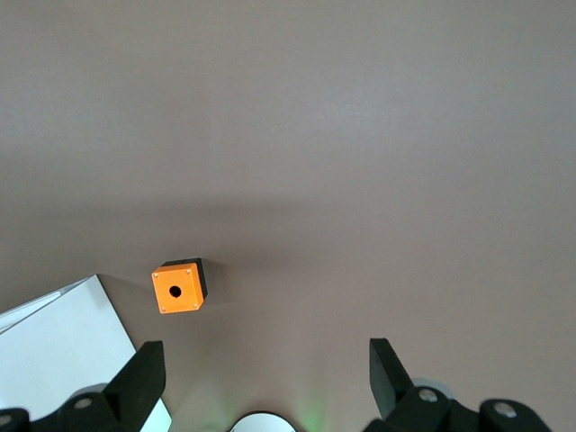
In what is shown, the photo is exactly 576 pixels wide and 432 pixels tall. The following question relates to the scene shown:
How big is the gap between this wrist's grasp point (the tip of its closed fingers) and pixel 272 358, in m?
0.578

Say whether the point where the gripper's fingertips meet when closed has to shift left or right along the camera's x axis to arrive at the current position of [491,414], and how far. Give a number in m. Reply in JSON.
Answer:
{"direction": "right", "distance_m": 0.065}

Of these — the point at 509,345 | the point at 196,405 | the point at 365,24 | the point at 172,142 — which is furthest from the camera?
the point at 196,405

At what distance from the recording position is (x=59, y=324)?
0.539 meters

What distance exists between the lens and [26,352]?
18.49 inches

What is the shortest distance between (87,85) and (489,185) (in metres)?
0.729

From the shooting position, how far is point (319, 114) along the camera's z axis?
600 mm

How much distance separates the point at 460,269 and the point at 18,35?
0.884 m

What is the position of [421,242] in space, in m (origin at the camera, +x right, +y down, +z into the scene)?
(0.241, 0.046, 0.637)

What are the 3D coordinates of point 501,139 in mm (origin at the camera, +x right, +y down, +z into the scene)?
(365, -135, 595)

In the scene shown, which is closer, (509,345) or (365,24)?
(365,24)

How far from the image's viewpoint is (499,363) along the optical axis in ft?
2.224

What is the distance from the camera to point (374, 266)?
65.0 cm

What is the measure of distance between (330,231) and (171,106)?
0.360 m

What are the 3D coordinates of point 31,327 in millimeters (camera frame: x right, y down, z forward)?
(-367, 156, 489)

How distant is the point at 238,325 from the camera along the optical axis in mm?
685

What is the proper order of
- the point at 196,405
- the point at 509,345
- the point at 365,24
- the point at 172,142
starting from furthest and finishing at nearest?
the point at 196,405
the point at 509,345
the point at 172,142
the point at 365,24

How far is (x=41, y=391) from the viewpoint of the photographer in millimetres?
470

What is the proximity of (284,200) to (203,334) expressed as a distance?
31.6 cm

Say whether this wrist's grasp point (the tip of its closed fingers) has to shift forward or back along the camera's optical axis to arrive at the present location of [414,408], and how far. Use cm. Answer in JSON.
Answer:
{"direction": "back", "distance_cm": 6.5}

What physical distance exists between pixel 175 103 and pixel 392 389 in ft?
1.978

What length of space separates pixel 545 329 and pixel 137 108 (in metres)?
0.863

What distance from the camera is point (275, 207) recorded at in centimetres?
63.5

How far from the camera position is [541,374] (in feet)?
2.229

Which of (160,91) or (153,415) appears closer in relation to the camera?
(160,91)

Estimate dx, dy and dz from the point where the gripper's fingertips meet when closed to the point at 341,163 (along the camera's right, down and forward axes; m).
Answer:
(0.102, -0.155, 0.451)
